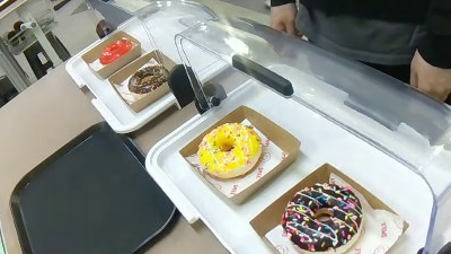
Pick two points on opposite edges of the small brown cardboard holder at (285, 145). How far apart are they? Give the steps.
Real size ≈ 13.0 cm
Opposite edges: (207, 181), (274, 123)
Size in pixels = √((274 − 207)² + (181 − 123)²) = 89 px
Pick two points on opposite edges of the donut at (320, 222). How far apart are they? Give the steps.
Real size ≈ 9.2 cm
Opposite edges: (282, 219), (362, 219)
Size in pixels = 362 − 282 = 80 px
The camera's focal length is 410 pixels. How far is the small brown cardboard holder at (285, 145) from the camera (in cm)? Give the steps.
Depth = focal length × real size / size in pixels = 410 × 13.0 / 89 = 59.9 cm
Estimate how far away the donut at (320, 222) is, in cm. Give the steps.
Depth = focal length × real size / size in pixels = 410 × 9.2 / 80 = 47.1 cm
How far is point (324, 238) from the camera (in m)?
0.423
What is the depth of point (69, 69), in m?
1.007
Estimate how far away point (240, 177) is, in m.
0.569
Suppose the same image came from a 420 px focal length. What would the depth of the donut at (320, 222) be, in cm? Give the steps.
Depth = focal length × real size / size in pixels = 420 × 9.2 / 80 = 48.3 cm
